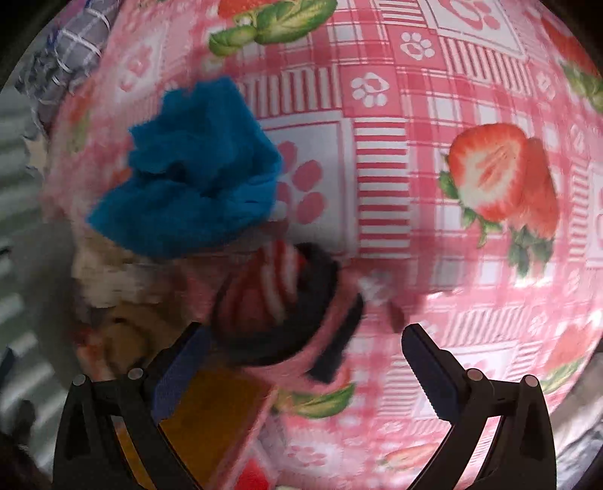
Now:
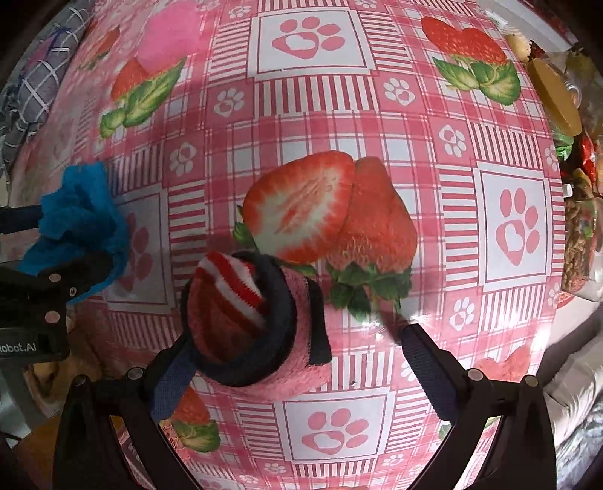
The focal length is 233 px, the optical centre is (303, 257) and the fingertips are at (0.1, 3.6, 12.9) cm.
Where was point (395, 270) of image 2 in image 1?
[546, 238]
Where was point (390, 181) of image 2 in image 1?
[546, 163]
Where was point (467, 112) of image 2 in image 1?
[583, 116]
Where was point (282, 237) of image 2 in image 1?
[481, 193]
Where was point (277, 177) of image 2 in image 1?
[477, 135]
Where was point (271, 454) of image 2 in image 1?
[400, 412]
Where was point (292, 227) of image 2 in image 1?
[489, 185]
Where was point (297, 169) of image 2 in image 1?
[492, 133]
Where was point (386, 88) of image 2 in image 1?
[538, 79]
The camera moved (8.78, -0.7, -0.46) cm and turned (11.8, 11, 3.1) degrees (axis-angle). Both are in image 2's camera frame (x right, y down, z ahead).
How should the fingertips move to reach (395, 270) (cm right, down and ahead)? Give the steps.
Same point in image 1: (546, 238)
Lens distortion: too large to triangulate
Depth ≈ 12.3 cm
Right of the camera ≈ 5.1 cm
Down from the camera ≈ 0.8 cm
Offset = (right, down, depth) - fingertips = (5.1, 0.8, 12.3) - (0.1, 3.6, 12.9) = (5.0, -2.8, -0.6) cm
If I closed now, would that point be between the fingertips? no
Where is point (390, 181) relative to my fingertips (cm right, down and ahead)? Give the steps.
Same point in image 1: (546, 163)
Lens distortion: too large to triangulate
Depth ≈ 11.9 cm
Right of the camera ≈ 4.8 cm
Down from the camera ≈ -4.2 cm
Offset = (right, down, depth) - fingertips = (4.8, -4.2, 11.9) - (0.1, 3.6, 12.9) = (4.7, -7.8, -1.0) cm
If I closed now, would that point be between the fingertips? no
